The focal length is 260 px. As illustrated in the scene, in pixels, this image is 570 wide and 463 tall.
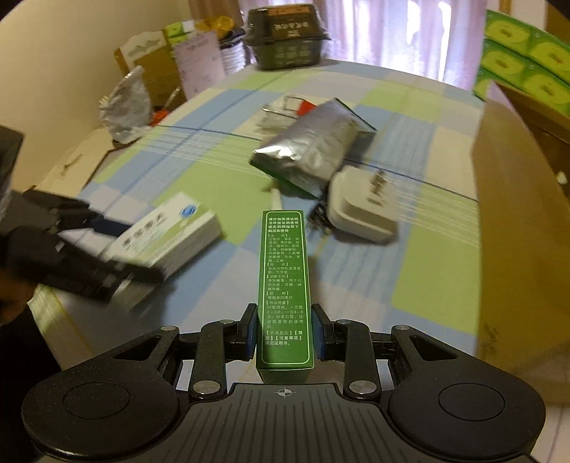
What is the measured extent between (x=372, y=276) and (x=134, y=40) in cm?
161.0

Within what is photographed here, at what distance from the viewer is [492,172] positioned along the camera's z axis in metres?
0.213

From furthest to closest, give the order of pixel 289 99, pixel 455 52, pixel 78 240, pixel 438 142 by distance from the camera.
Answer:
pixel 455 52 > pixel 289 99 > pixel 438 142 > pixel 78 240

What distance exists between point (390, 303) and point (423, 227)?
0.310 feet

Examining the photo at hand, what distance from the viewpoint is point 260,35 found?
0.469m

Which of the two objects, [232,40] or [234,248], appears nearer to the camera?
[234,248]

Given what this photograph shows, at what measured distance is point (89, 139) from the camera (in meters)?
1.168

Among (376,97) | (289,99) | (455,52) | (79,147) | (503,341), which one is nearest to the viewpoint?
(503,341)

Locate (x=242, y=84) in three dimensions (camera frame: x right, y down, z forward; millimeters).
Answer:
(-94, -368, 520)

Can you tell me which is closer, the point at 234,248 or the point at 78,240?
the point at 234,248

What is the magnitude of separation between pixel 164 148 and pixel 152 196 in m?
0.125

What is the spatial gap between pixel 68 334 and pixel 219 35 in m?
1.584

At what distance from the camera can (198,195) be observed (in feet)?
0.997

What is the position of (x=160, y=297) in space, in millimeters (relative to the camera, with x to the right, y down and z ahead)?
(-113, 47, 223)

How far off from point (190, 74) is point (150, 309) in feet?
3.967

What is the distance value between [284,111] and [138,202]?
24.5 centimetres

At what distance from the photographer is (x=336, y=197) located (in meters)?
0.227

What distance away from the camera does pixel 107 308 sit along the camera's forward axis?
0.723 ft

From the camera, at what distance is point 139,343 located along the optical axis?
73 millimetres

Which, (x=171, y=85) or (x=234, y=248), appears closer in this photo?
(x=234, y=248)

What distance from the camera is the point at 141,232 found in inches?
9.11

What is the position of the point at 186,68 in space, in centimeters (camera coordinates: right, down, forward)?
(-44.3, -81.1, 96.1)

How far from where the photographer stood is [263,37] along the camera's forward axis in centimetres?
47.2
